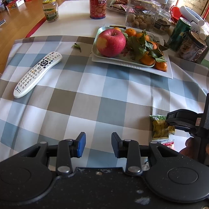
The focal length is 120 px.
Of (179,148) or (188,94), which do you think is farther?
(188,94)

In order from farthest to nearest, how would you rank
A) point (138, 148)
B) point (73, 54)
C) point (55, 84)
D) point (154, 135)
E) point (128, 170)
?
1. point (73, 54)
2. point (55, 84)
3. point (154, 135)
4. point (138, 148)
5. point (128, 170)

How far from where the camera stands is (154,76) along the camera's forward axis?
0.342 metres

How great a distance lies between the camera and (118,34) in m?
0.268

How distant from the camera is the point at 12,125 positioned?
258mm

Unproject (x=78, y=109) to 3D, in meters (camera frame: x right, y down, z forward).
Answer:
(-0.064, 0.012, 0.289)

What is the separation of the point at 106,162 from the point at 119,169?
206 millimetres

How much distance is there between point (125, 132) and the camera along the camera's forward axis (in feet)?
0.898

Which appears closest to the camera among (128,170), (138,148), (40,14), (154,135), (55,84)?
(128,170)

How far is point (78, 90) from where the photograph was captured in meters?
0.309

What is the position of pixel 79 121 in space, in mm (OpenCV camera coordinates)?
(-58, 41, 278)

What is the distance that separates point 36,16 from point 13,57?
55.18 inches

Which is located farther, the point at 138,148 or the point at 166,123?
the point at 166,123

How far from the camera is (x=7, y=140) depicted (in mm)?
241

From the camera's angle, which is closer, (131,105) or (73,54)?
(131,105)

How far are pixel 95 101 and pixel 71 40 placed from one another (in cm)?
26.2

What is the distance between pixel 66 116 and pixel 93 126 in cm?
6.9

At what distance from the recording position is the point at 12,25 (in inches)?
42.73

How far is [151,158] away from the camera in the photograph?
0.263 ft

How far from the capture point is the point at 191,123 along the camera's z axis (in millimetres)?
146

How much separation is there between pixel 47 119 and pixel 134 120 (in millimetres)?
214

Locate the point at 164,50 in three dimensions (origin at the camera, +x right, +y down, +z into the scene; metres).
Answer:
(0.220, -0.195, 0.368)

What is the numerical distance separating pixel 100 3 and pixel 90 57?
0.292 m
